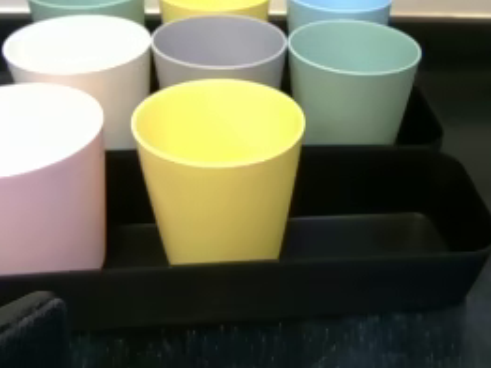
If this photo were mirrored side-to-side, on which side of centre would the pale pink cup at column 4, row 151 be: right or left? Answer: right
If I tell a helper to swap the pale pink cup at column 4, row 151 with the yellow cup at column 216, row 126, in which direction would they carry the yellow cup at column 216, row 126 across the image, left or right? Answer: left
